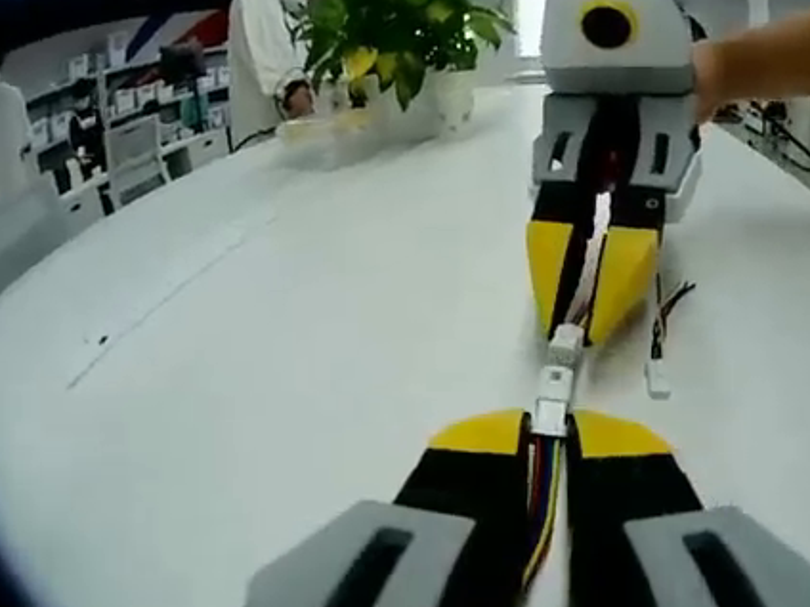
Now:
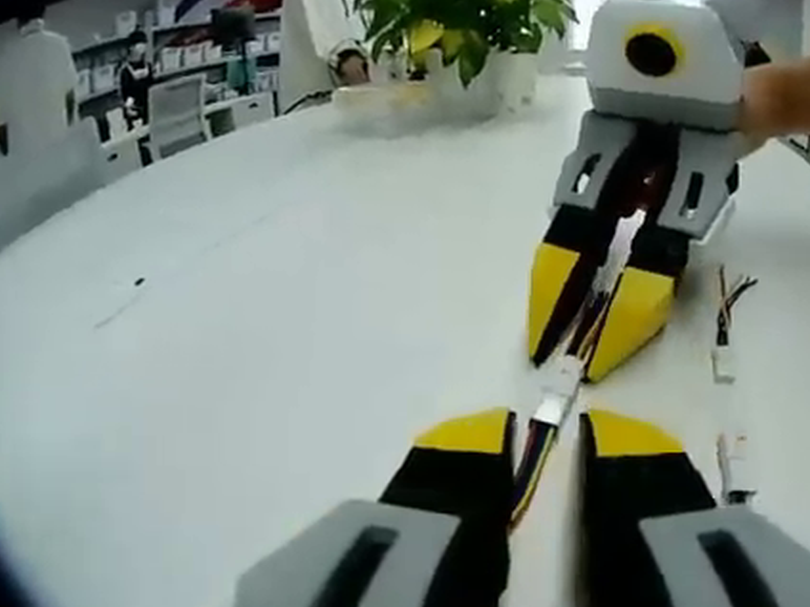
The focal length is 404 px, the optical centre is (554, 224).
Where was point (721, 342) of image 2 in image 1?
[655, 355]
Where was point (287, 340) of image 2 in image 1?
[241, 386]
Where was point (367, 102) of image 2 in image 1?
[311, 134]
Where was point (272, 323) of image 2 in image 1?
[227, 370]
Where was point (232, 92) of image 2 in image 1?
[187, 131]
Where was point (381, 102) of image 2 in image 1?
[324, 132]
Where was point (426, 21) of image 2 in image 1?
[362, 48]
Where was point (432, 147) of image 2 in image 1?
[375, 175]
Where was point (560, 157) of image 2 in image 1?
[500, 173]
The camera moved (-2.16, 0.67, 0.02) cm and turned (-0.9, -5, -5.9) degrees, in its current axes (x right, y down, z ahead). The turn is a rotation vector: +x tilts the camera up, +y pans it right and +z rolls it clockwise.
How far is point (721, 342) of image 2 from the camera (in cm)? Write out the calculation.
Match in image 1: (655, 355)
Lens distortion: too large to triangulate
Depth by eye ≈ 17.2 cm
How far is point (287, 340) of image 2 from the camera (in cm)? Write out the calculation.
Match in image 1: (241, 386)
Lens distortion: too large to triangulate
Depth by eye ≈ 16.0 cm
